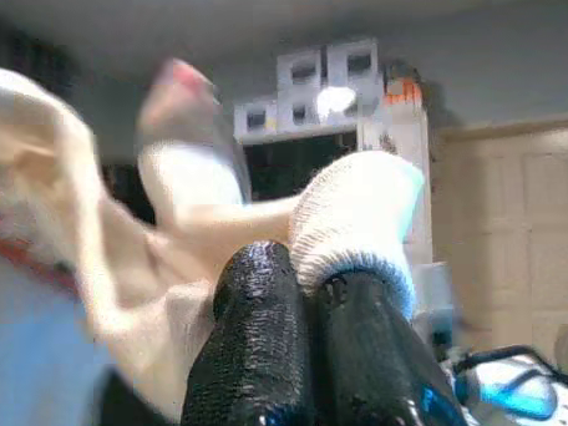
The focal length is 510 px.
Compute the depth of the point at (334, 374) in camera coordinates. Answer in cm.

It's 6.4 centimetres away.

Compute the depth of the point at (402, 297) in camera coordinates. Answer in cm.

It's 7.9 centimetres away.

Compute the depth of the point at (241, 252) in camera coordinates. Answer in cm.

It's 8.4 centimetres away.

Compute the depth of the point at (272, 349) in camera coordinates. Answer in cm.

It's 6.2 centimetres away.

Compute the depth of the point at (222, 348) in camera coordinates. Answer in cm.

It's 6.4 centimetres away.

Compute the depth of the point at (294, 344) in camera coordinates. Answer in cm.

It's 6.4 centimetres away.

